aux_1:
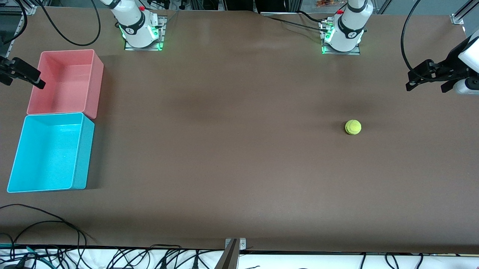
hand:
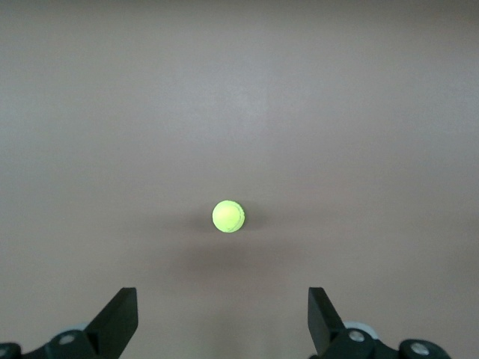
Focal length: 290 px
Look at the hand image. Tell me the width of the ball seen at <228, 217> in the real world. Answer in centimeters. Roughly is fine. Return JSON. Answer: {"value_cm": 7}
